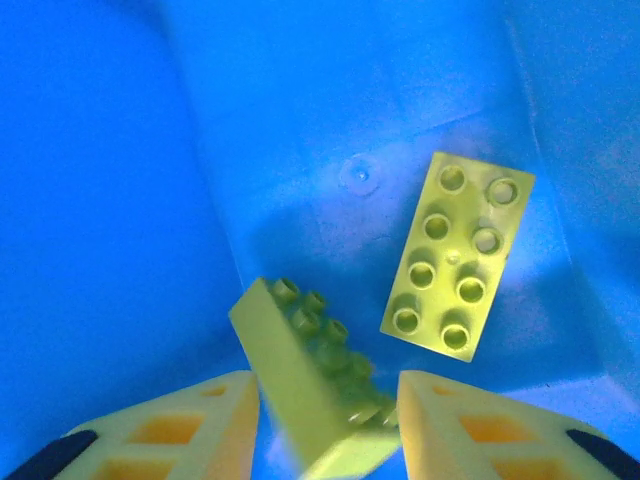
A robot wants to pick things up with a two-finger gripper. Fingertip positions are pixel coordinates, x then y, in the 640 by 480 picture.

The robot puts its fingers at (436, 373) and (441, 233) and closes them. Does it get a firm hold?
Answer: No

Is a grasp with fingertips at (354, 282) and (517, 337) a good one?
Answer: Yes

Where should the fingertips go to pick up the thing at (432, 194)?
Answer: [[440, 134], [462, 369]]

